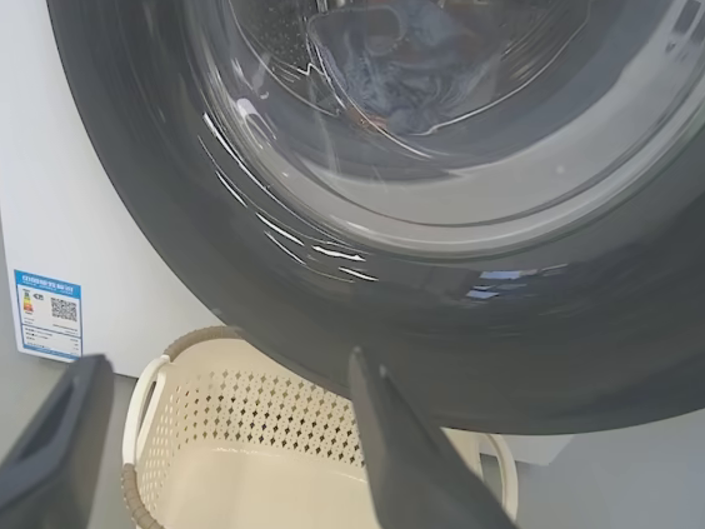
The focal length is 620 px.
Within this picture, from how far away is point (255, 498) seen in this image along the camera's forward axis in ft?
1.843

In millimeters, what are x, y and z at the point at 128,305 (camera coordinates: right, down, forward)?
(-208, 40, 543)

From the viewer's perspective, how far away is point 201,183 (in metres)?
0.429

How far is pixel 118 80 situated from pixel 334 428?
37.7cm

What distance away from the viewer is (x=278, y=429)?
596mm

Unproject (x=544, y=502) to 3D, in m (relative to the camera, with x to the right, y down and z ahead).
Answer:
(0.189, 0.239, 0.651)

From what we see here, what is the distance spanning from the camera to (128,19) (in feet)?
1.229

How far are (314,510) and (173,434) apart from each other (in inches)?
5.88

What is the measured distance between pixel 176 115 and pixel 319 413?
31.8 cm

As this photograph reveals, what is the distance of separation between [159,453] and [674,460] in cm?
58.7

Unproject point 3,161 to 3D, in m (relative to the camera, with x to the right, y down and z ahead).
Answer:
(-0.280, -0.082, 0.451)

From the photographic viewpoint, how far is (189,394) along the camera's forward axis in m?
0.540

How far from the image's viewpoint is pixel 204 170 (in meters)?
0.428

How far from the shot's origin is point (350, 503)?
0.586 meters

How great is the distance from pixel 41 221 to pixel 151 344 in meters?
0.160

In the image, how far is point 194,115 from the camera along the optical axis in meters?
0.415

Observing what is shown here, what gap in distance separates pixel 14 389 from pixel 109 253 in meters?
0.195

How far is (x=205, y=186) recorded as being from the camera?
43.1cm
